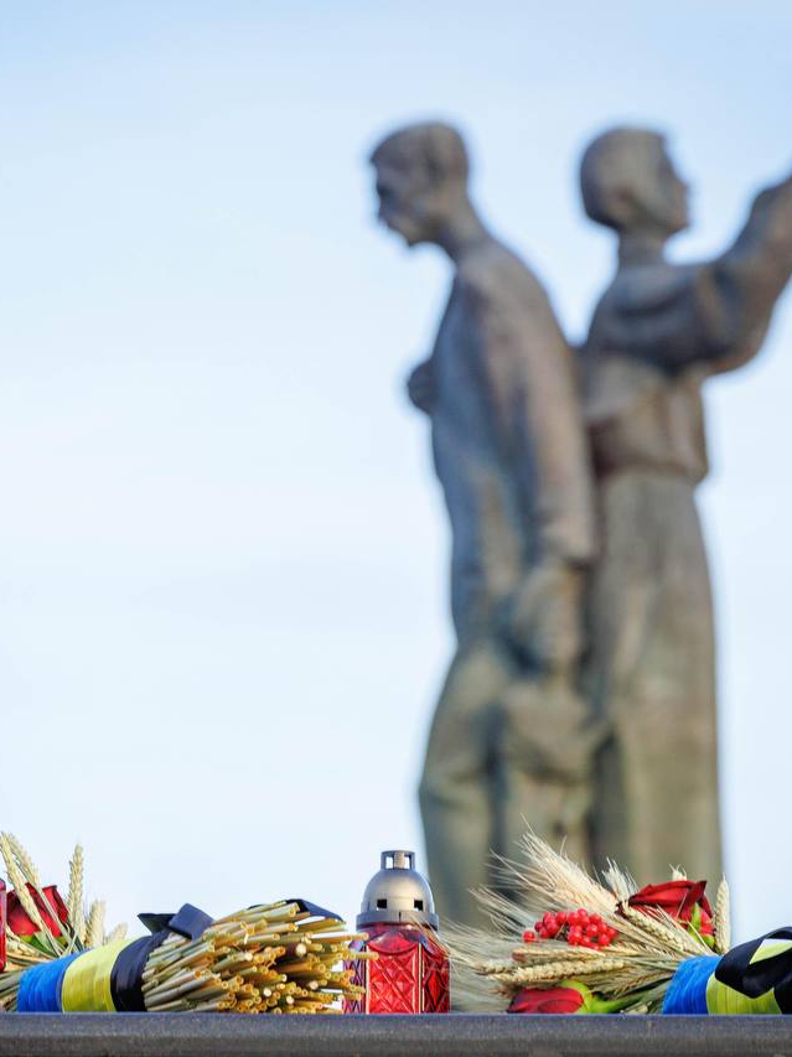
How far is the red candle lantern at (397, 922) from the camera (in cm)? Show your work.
Edge pixels: (397, 849), (397, 1014)
True size ~ 14.8 cm
Size in pixels = 1014 - 849 = 165 px
Focal length ~ 5840 px
Depth = focal length * true size / size in pixels = 5840 * 14.8 / 165 = 523.8 cm
